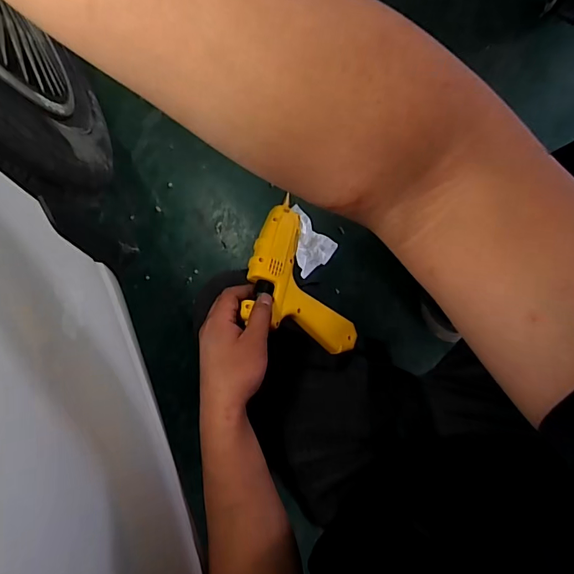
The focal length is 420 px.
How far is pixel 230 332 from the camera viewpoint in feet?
1.45

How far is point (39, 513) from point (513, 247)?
30.0cm

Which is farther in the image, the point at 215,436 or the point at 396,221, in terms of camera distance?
the point at 215,436

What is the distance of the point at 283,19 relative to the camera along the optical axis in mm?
171

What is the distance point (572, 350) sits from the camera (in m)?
0.16

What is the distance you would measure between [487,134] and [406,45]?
0.05m

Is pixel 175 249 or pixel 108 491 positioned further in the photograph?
pixel 175 249

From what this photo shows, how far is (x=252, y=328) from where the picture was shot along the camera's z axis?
449 millimetres

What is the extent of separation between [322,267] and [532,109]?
50.5 centimetres

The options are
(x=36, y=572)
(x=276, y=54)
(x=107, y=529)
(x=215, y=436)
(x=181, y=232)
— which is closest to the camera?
(x=276, y=54)

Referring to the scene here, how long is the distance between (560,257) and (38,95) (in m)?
0.57

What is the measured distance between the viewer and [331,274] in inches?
32.42

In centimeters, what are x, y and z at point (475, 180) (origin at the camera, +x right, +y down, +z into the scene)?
(8.4, -4.8, 19.0)

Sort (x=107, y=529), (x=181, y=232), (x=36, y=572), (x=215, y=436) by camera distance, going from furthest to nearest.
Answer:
1. (x=181, y=232)
2. (x=215, y=436)
3. (x=107, y=529)
4. (x=36, y=572)

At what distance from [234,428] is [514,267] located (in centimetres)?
32.5

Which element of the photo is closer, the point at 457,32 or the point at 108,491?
the point at 108,491

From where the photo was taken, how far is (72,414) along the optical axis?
29.7 cm

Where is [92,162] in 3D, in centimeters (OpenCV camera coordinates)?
(-25.6, -16.4, 55.6)

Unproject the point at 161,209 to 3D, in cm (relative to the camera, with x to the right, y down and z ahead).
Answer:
(-24.2, -14.9, 81.8)

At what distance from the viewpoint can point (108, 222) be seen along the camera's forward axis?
32.44 inches

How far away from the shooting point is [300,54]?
0.17 meters

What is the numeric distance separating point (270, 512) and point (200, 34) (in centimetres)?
42.5

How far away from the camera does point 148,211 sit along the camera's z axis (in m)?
0.82
